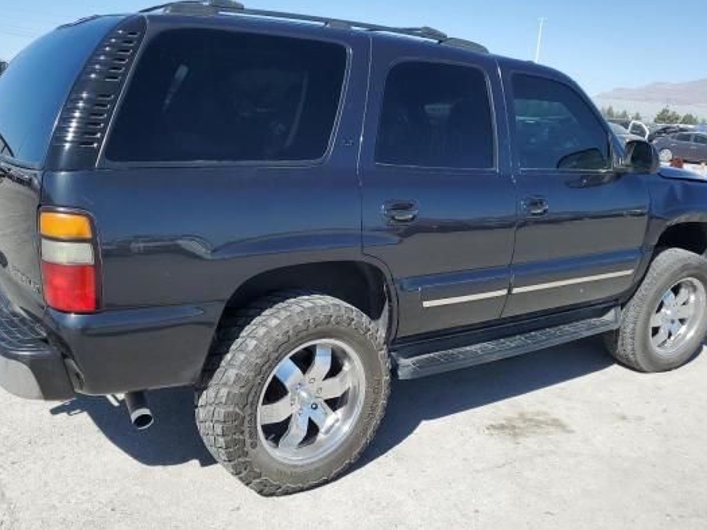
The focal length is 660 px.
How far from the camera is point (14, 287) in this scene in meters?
2.66

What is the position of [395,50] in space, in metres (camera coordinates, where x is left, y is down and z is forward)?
(-0.19, -0.99, 3.08)

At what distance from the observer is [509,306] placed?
3600 mm

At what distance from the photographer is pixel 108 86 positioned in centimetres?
233

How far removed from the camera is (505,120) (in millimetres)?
3484

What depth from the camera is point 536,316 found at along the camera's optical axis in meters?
3.91

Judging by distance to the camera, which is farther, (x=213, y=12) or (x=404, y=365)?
(x=404, y=365)

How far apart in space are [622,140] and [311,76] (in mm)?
2502

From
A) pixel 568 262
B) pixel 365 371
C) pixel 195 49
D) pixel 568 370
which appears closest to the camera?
pixel 195 49

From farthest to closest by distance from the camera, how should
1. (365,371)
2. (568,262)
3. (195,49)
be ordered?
(568,262), (365,371), (195,49)

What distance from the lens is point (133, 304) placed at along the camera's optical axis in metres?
2.33

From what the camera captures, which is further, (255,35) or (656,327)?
(656,327)

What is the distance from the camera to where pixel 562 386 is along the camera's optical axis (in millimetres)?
4273

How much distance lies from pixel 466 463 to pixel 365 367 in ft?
2.54

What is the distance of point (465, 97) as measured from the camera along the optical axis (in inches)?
133

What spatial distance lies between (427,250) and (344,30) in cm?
106

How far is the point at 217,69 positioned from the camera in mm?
2560

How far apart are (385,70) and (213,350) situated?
58.1 inches

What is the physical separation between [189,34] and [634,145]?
8.90ft

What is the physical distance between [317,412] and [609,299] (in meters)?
2.27

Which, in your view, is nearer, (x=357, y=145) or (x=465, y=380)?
(x=357, y=145)

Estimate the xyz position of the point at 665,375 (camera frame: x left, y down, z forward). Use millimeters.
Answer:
(-2158, 770, 4581)

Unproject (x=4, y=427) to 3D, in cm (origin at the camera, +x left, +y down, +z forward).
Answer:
(175, 81, 321)
